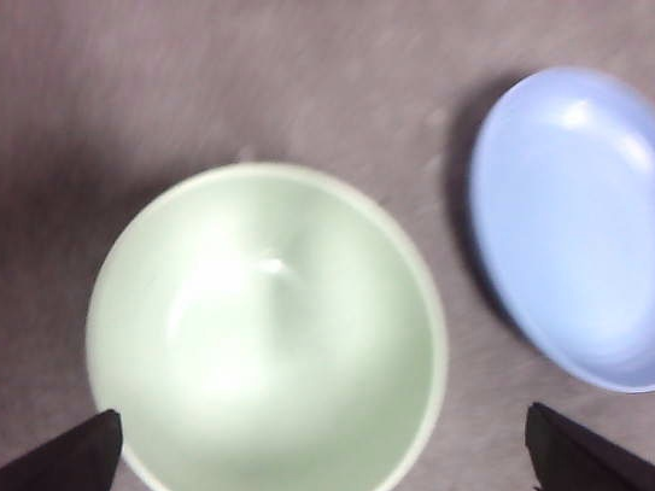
Out of reach or not: with a 12 inches straight-line reach from the fingertips, is the bowl located at (263, 350) out of reach? no
Which way across the photo must the plate located at (589, 231) be dragged so that it reaches the bowl located at (263, 350)? Answer right or left. left
